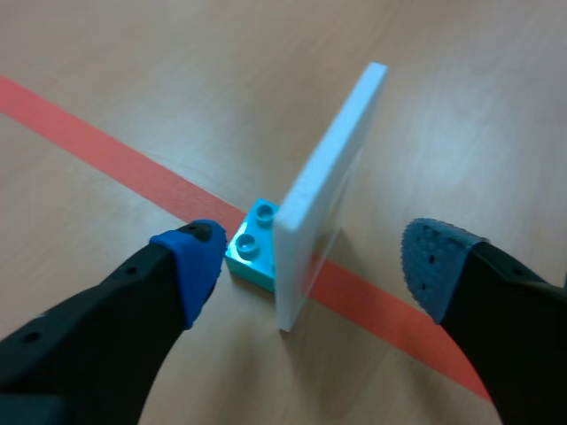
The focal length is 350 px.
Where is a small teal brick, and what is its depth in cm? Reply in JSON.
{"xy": [249, 256], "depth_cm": 14.2}
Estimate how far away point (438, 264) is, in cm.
10.9
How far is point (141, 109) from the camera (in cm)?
19.0
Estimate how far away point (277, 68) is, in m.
0.211
